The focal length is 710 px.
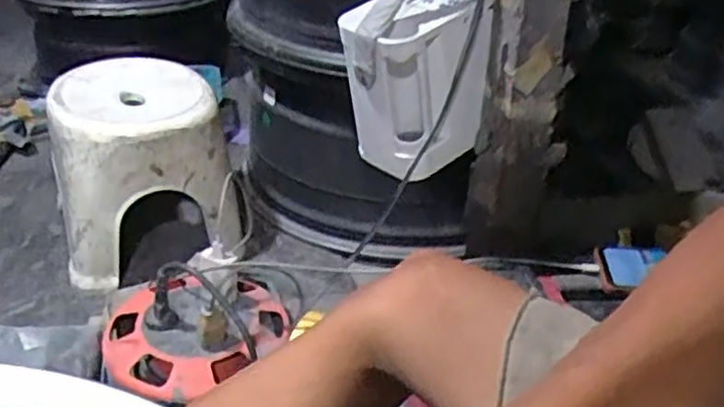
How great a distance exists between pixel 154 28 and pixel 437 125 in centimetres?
79.1

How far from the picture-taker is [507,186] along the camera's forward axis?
2.406 feet

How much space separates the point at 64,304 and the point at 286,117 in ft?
1.254

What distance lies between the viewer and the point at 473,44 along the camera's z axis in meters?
0.679

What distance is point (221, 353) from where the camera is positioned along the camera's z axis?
29.24 inches

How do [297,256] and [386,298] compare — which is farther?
[297,256]

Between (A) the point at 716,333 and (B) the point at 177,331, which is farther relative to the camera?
(B) the point at 177,331

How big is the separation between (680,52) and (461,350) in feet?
3.291

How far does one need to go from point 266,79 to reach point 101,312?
0.371m

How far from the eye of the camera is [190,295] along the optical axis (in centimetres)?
80.5

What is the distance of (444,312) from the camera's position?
0.536m

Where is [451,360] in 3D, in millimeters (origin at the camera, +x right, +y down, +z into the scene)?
(68, 118, 536)

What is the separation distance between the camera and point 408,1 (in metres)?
0.653

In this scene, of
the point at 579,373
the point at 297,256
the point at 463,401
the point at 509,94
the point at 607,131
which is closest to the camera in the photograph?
the point at 579,373

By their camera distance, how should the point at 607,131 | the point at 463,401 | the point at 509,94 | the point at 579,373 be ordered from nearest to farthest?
the point at 579,373 < the point at 463,401 < the point at 509,94 < the point at 607,131

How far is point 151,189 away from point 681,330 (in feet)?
2.273

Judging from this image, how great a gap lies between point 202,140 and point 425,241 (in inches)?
13.79

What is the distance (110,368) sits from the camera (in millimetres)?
737

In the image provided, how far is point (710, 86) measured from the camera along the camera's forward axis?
1287 mm

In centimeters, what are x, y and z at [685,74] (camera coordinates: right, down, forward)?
(59.0, -23.6, 129.8)

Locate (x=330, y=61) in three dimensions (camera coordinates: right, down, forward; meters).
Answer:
(-0.040, -0.178, 0.890)

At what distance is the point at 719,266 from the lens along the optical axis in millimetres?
342

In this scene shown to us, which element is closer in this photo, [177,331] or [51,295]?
[177,331]
